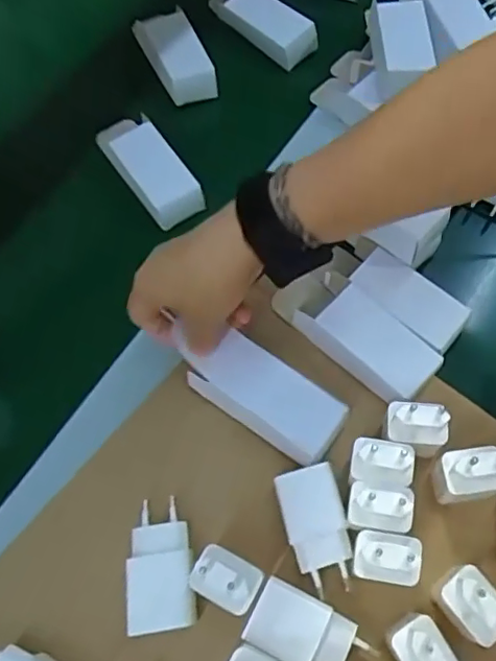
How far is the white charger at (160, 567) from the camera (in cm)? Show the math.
Edge pixels: (144, 500), (148, 634)
Actual size ≈ 8.6 cm
Size in the image = √((148 − 144)² + (634 − 500)²) = 134 px
Focal length ≈ 590 px
Distance from the camera = focal length × actual size ÷ size in the image = 590 × 8.6 ÷ 134 = 37.9 cm
